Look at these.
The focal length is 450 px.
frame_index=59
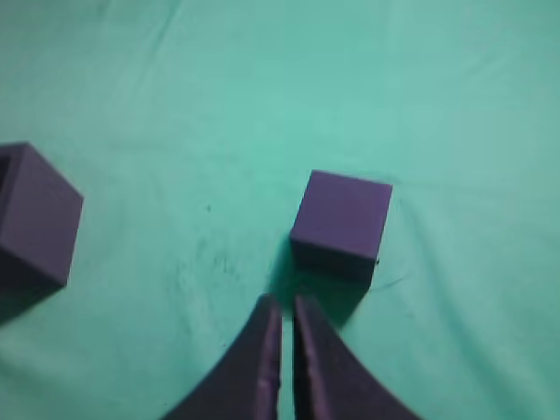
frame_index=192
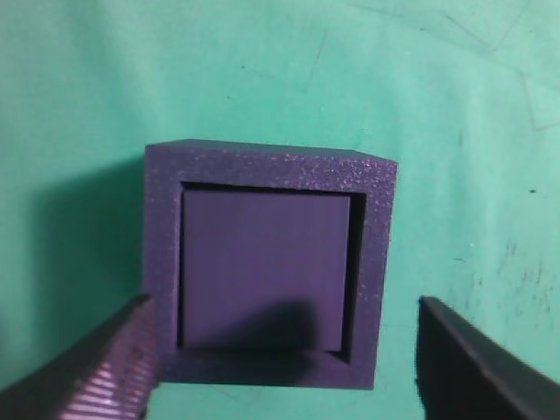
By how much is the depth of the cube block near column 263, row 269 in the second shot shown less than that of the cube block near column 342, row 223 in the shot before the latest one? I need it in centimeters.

12.7

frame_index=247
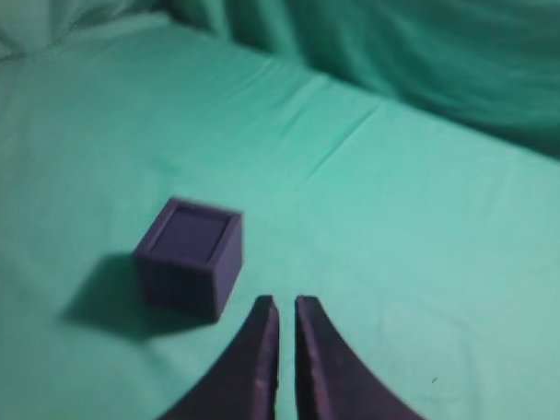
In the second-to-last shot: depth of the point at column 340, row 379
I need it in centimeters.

15.9

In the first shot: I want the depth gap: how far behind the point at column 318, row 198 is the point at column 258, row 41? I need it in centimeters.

15.9

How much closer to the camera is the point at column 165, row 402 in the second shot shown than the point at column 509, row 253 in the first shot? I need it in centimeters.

6.7

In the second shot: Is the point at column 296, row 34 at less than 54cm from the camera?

Yep.

